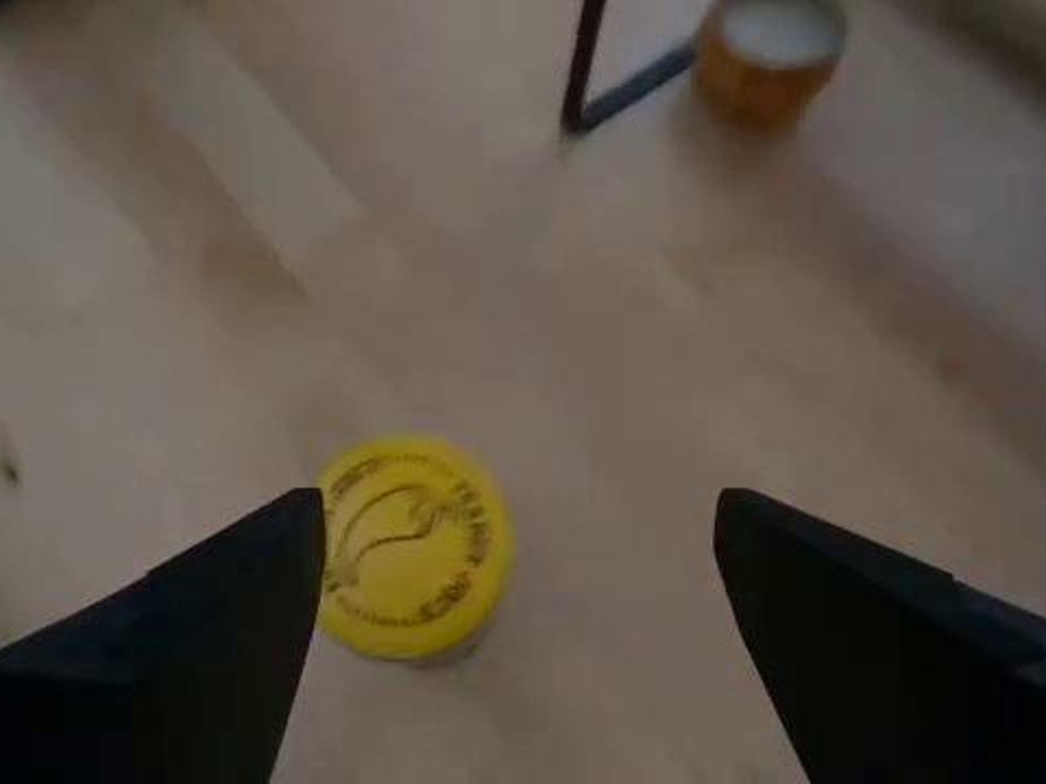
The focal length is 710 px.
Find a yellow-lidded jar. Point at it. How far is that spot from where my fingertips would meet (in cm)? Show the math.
Where the fingertips would meet: at (522, 517), depth ≈ 10.9 cm
Yellow-lidded jar: at (408, 547), depth ≈ 14.9 cm
Forward = object depth - fingertip depth = 14.9 - 10.9 = 4.0 cm
Right of the fingertips ≈ -2.0 cm
Down from the fingertips ≈ 1.3 cm
Total distance = √(forward² + right² + down²) = √(4.0² + (-2.0)² + 1.3²) = 4.7 cm
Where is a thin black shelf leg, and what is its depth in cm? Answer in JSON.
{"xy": [580, 90], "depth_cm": 31.1}
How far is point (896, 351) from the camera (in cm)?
28.4
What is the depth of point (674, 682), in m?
0.24
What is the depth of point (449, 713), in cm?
23.9
